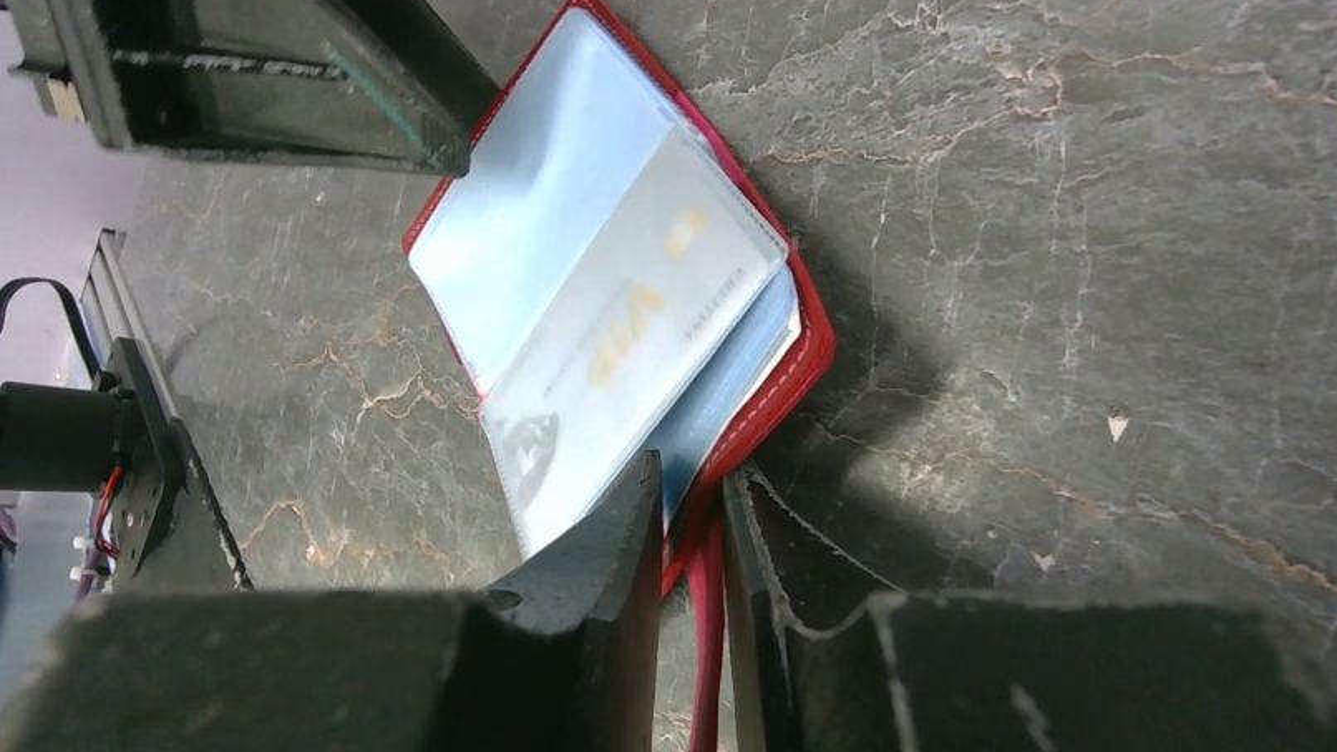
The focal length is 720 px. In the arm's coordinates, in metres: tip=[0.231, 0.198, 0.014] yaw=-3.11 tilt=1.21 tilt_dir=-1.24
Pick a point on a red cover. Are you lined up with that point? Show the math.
Red cover: at (695, 537)
Where the gripper would land if lowered straight down: (692, 463)
Offset right in the picture ≈ 0.001 m
Offset up in the picture ≈ -0.015 m
Picture right, in the arm's axes = (cos(yaw), sin(yaw)) = (cos(-3.11), sin(-3.11)) = (-1.000, -0.032)
Picture up, in the arm's axes = (-sin(yaw), cos(yaw)) = (0.032, -1.000)
Move = offset right × picture right + offset up × picture up = 0.001 × (-1.000, -0.032) + (-0.015) × (0.032, -1.000) = (-0.001, 0.015) m
Target = tip + move = (0.231, 0.198) + (-0.001, 0.015) = (0.230, 0.213) m
Distance to move = √((-0.001)² + 0.015²) = 0.015 m
Lined up (within 0.02 m)? 0.015 < 0.02, so yes
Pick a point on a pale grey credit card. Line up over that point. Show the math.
Pale grey credit card: at (685, 254)
Where the gripper would land if lowered straight down: (692, 463)
Offset right in the picture ≈ 0.000 m
Offset up in the picture ≈ 0.045 m
Picture right, in the arm's axes = (cos(yaw), sin(yaw)) = (cos(-3.11), sin(-3.11)) = (-1.000, -0.032)
Picture up, in the arm's axes = (-sin(yaw), cos(yaw)) = (0.032, -1.000)
Move = offset right × picture right + offset up × picture up = 0.000 × (-1.000, -0.032) + 0.045 × (0.032, -1.000) = (0.001, -0.045) m
Target = tip + move = (0.231, 0.198) + (0.001, -0.045) = (0.232, 0.153) m
Distance to move = √(0.001² + (-0.045)²) = 0.045 m
Lined up to begin with (within 0.02 m)? 0.045 ≥ 0.02, so no
